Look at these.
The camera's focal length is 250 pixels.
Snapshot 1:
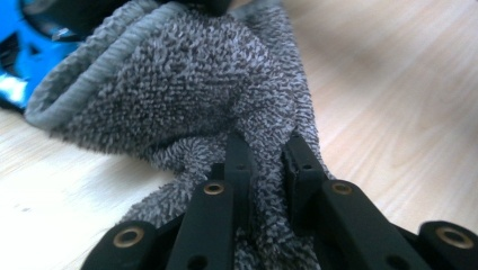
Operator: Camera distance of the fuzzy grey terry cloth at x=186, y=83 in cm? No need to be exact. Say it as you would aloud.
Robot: eight centimetres
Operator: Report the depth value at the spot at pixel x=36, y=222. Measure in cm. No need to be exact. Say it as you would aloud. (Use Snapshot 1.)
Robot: ten centimetres
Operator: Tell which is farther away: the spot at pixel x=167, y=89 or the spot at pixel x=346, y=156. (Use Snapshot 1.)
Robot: the spot at pixel x=346, y=156
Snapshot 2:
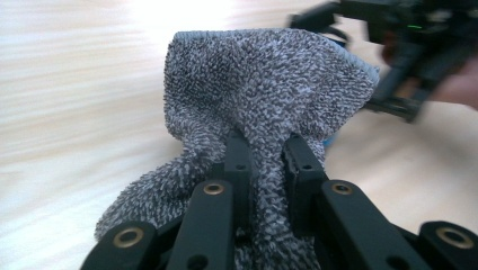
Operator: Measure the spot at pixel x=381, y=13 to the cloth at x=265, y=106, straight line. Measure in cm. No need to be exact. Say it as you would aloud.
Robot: seventeen centimetres
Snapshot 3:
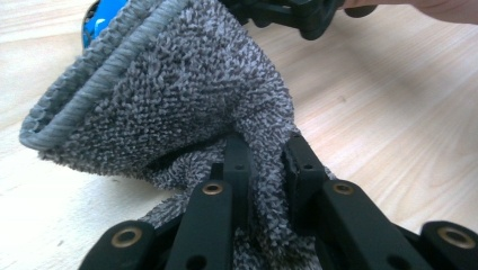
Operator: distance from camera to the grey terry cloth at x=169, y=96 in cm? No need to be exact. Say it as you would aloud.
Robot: seven centimetres
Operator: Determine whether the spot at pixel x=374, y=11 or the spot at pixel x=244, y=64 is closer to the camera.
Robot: the spot at pixel x=244, y=64
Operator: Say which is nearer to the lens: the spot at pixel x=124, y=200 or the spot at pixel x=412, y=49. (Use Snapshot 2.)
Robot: the spot at pixel x=124, y=200
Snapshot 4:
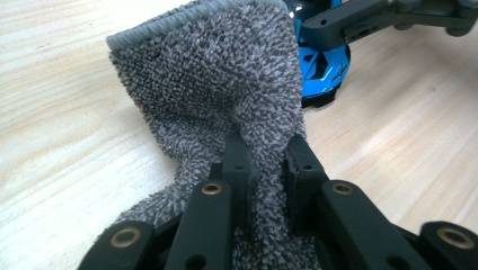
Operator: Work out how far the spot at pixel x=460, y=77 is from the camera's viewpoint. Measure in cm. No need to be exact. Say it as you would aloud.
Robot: twenty centimetres
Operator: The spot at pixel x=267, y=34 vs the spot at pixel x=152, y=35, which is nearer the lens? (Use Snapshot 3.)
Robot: the spot at pixel x=152, y=35
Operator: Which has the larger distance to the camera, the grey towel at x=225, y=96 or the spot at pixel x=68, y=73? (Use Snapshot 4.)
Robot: the spot at pixel x=68, y=73
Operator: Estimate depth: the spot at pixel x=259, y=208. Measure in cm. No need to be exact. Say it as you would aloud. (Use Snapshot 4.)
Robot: eight centimetres
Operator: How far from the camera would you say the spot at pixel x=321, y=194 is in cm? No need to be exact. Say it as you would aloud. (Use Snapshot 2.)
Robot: seven centimetres
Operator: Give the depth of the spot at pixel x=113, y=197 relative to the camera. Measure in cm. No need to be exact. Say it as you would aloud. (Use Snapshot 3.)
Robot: eleven centimetres
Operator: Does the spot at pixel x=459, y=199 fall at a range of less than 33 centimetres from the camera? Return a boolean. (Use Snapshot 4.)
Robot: true
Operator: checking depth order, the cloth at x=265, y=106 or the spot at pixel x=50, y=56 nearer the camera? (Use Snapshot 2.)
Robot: the cloth at x=265, y=106
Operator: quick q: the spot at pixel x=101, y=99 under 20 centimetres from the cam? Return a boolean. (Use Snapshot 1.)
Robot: true
